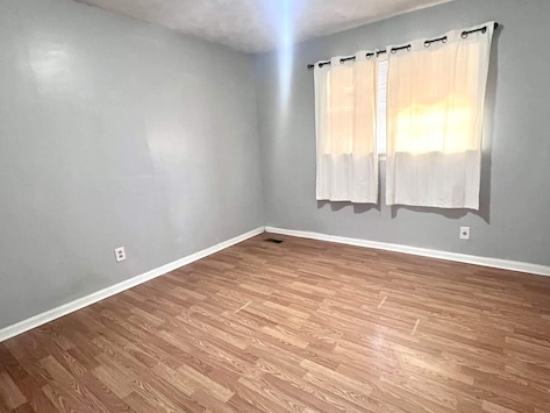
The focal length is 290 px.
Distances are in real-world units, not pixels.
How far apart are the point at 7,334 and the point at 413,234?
3423 mm

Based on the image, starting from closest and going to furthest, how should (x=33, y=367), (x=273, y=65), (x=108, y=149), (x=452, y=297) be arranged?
(x=33, y=367), (x=452, y=297), (x=108, y=149), (x=273, y=65)

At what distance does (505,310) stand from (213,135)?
123 inches

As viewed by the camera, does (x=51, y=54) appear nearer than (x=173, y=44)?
Yes

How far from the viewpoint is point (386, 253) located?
303cm

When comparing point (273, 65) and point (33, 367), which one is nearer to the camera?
point (33, 367)

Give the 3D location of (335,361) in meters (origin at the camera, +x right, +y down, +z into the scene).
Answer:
(0.35, 0.86, 1.60)

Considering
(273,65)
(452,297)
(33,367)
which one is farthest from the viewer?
(273,65)

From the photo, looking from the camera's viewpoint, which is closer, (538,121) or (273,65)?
(538,121)

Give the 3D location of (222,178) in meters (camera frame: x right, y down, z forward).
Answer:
(-0.61, -0.34, 3.51)

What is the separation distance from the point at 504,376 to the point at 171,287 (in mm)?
2433

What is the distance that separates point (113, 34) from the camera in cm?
247

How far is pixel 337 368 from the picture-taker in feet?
5.08

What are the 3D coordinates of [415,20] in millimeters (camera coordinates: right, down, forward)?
(1293, -1700, 2529)

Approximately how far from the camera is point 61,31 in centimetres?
221

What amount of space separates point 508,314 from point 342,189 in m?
1.85

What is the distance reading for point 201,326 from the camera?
80.6 inches

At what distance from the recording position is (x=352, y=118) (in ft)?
9.81

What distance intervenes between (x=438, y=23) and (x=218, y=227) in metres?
3.02

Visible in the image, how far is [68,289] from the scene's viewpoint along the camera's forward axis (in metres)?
2.36

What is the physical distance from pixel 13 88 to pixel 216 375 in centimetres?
226

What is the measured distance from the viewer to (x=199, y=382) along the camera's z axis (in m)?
1.55

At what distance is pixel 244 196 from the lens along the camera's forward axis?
3.83m
